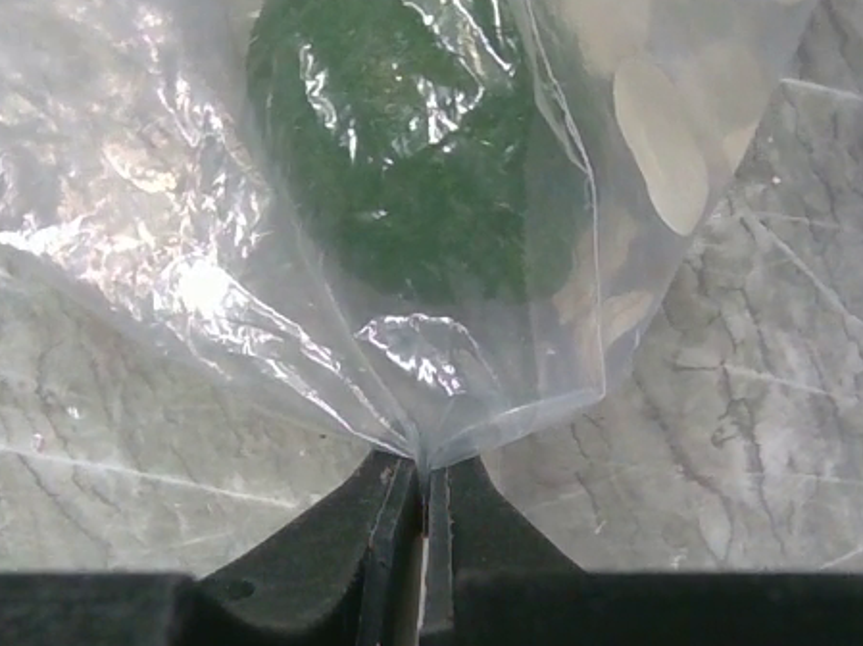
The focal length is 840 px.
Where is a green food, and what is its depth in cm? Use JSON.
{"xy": [435, 185], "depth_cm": 16.4}
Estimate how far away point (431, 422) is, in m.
0.157
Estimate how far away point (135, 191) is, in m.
0.182
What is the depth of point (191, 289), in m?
0.173
